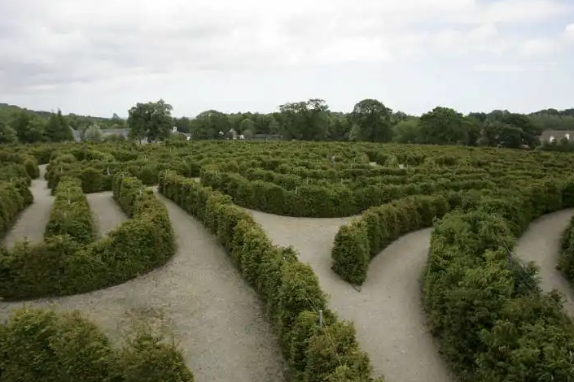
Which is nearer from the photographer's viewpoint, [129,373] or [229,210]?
[129,373]

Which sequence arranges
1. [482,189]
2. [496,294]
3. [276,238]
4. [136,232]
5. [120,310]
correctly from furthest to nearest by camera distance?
1. [482,189]
2. [276,238]
3. [136,232]
4. [120,310]
5. [496,294]

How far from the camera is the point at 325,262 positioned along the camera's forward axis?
56.9 feet

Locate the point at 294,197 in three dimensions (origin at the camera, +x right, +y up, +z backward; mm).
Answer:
(399, -336, -24027)

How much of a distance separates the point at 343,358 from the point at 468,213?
39.2 ft

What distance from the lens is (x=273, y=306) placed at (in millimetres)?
12614

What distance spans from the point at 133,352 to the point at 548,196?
25.5m

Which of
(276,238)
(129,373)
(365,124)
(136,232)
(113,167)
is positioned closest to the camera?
(129,373)

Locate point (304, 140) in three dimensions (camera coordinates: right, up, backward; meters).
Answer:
(3.09, 9.19, -79.68)

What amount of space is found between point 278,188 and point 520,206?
12452 millimetres

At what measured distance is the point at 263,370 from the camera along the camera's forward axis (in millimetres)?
10670

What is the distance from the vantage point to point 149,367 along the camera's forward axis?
813 cm

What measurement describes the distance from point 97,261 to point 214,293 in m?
4.08

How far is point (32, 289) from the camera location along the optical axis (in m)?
14.0

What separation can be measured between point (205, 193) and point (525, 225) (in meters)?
16.6

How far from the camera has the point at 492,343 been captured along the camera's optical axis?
913 cm

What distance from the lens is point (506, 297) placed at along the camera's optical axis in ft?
34.8

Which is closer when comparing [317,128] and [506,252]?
[506,252]

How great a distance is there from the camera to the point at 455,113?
7295 cm

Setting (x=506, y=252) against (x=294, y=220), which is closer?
(x=506, y=252)

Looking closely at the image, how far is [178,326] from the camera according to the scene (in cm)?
1265

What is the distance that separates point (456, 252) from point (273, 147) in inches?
1550

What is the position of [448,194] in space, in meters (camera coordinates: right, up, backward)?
(8.78, -0.20, -23.91)
